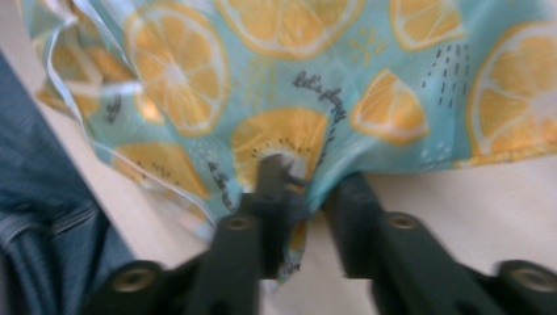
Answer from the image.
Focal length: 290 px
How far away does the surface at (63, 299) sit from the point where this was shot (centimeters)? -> Somewhere near 22.6 centimeters.
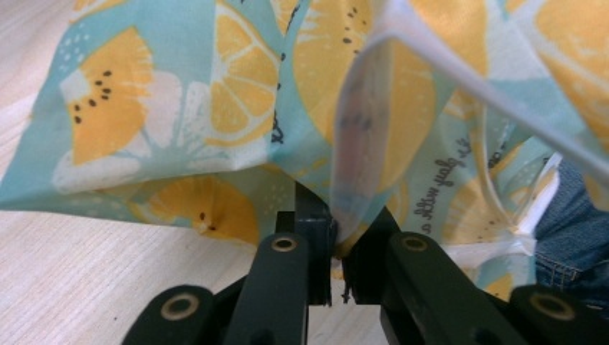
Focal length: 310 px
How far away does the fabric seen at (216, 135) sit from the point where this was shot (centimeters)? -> Somewhere near 9.0 centimeters.
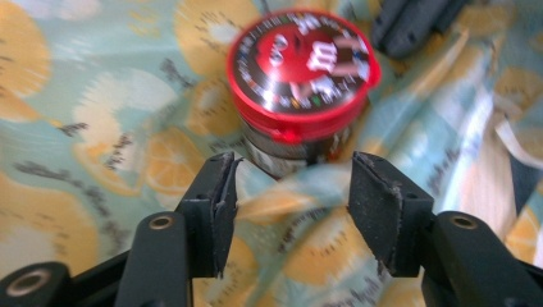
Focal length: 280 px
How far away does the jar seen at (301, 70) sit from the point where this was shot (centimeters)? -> Somewhere near 11.6 centimeters.
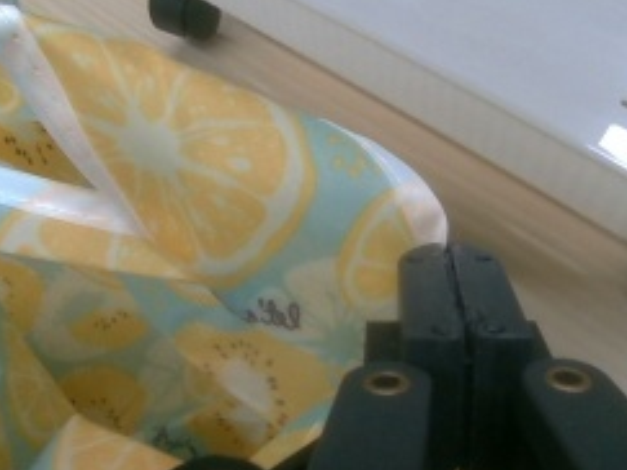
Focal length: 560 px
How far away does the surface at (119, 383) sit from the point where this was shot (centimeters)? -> Somewhere near 20.9 centimeters.
